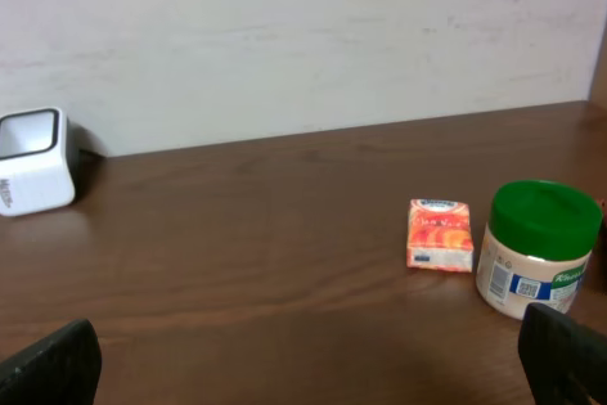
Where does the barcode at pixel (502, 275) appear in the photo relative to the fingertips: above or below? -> above
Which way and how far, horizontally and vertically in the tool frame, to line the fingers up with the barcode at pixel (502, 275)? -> 14.2cm to the right, 10.1cm down
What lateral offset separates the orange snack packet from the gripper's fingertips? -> 11.3cm to the right
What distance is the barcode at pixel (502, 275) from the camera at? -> 29.3cm
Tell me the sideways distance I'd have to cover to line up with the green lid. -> 15.9cm to the right
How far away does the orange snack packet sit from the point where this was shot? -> 34.2cm
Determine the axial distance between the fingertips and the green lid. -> 17.0cm
